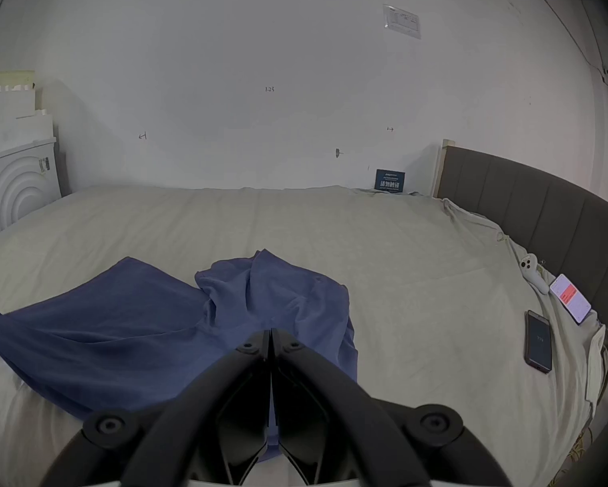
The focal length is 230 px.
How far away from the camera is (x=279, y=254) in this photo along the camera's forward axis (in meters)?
0.481

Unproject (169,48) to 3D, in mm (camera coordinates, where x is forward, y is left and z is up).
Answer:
(671, 601, 922)

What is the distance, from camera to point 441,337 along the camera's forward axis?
308 mm

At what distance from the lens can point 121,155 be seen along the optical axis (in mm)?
865

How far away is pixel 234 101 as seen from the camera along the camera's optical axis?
86.6cm

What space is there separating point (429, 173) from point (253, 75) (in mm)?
1059

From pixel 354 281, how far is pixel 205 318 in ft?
0.889

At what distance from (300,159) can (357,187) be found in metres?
0.326

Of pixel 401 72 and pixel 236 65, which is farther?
pixel 401 72

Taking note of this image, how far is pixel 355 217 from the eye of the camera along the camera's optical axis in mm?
721

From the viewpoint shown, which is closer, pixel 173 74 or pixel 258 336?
pixel 258 336

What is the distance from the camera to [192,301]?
1.036ft

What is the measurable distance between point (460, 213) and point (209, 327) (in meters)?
0.963

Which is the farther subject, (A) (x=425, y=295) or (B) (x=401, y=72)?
(B) (x=401, y=72)

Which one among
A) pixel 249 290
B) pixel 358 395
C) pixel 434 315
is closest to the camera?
pixel 358 395

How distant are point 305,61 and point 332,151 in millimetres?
456

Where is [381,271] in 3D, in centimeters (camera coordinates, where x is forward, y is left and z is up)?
(45.5, -16.0, -5.9)

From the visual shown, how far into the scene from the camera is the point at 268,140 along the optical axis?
3.185ft

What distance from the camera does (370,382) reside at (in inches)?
9.59

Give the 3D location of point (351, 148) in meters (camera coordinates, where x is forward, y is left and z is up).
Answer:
(1.042, -0.243, 0.461)

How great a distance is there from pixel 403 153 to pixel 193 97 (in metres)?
1.087

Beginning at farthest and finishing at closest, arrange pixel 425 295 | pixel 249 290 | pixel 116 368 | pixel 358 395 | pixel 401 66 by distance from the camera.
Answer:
pixel 401 66
pixel 425 295
pixel 249 290
pixel 116 368
pixel 358 395

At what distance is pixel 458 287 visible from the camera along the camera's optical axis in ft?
1.364
